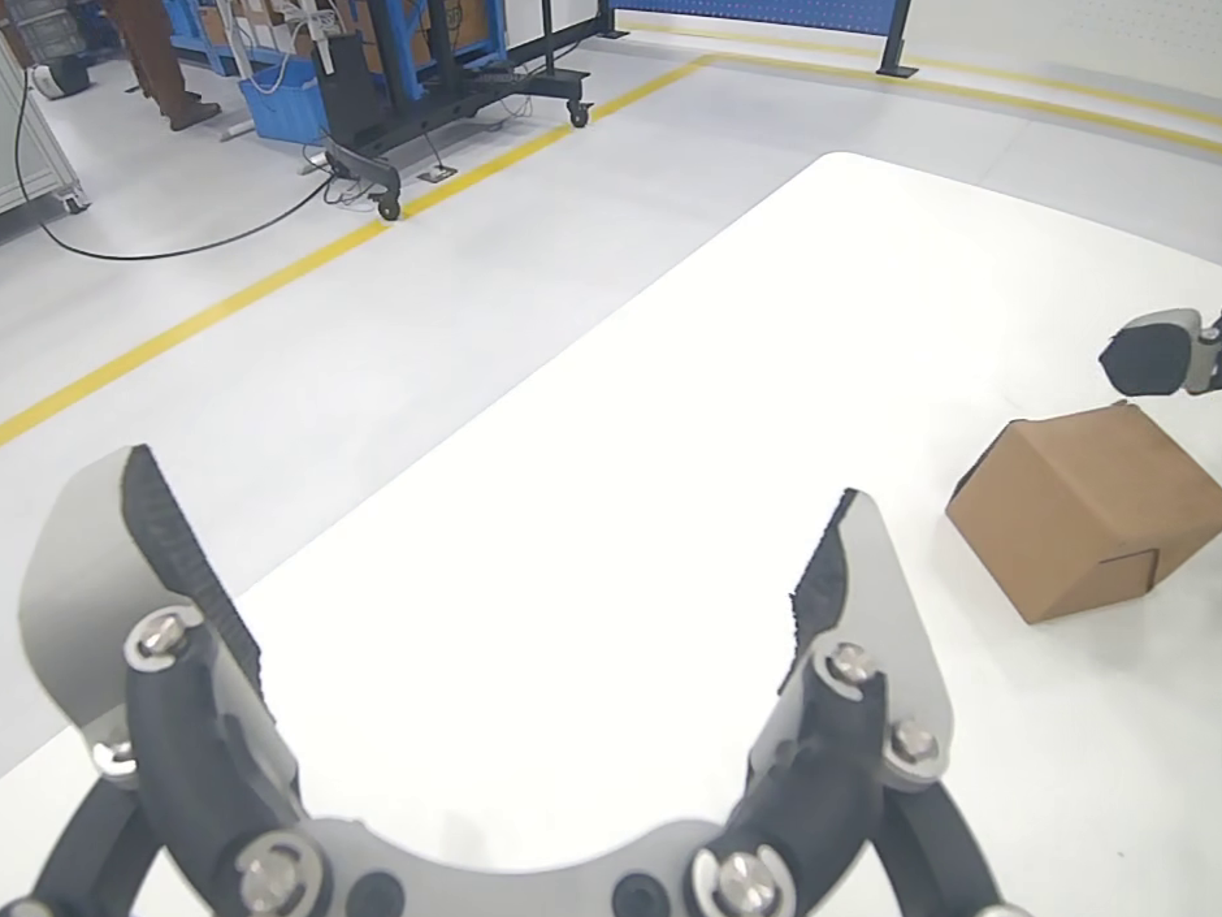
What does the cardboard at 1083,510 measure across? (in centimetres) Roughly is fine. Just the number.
11
